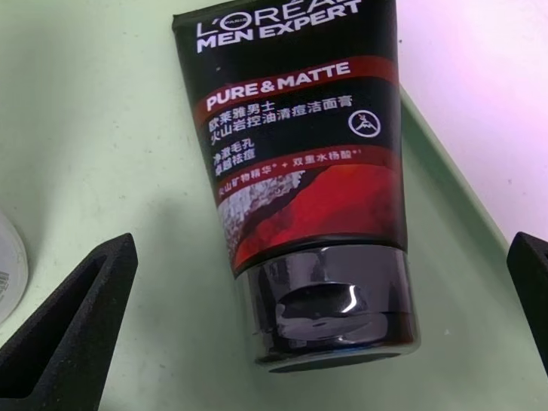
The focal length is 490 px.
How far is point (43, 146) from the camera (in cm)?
16.6
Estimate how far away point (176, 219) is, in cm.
16.5
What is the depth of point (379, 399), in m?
0.162
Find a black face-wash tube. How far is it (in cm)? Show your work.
Location: (289, 65)
Edge pixels: (213, 187), (401, 174)
Size in the image = √((401 − 213)² + (187 − 174)²) = 188 px
Actual size ≈ 5.2 cm
Depth = focal length × actual size / size in the image = 490 × 5.2 / 188 = 13.6 cm
